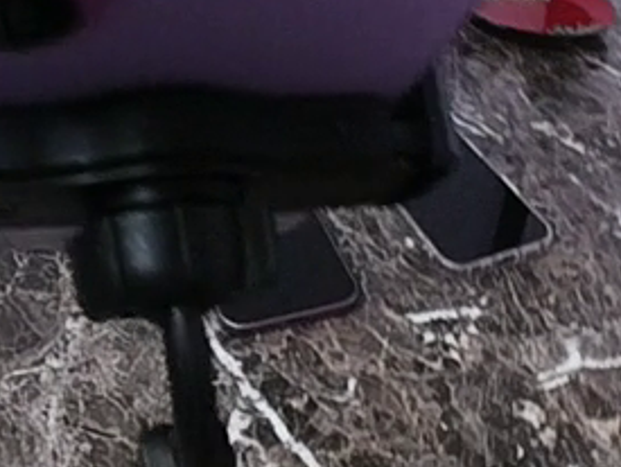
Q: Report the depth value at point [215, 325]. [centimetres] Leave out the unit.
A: 37.2
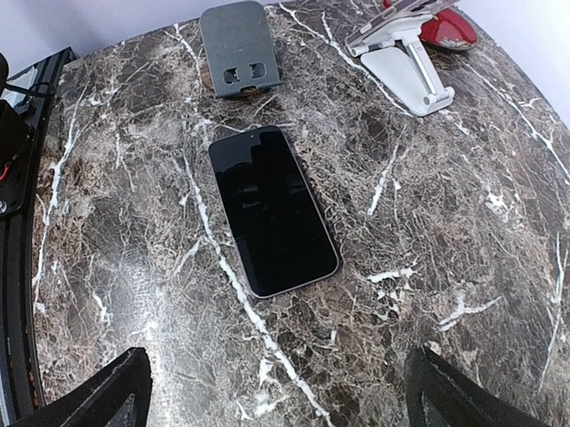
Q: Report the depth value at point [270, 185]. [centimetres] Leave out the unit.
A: 24.8
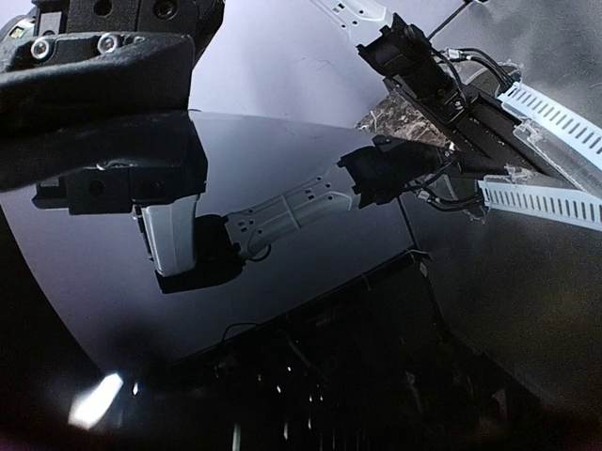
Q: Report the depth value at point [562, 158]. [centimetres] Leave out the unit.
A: 23.2
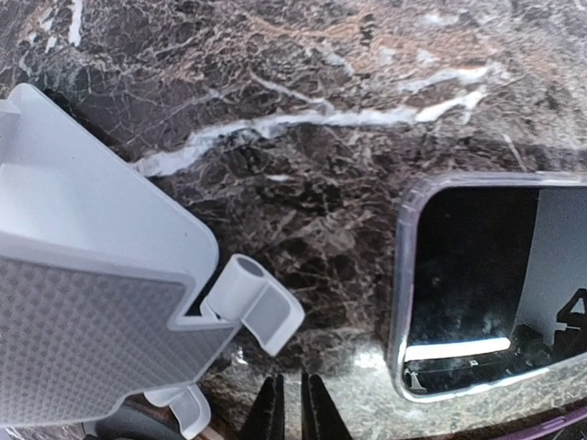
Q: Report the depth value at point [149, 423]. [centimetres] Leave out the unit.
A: 10.0
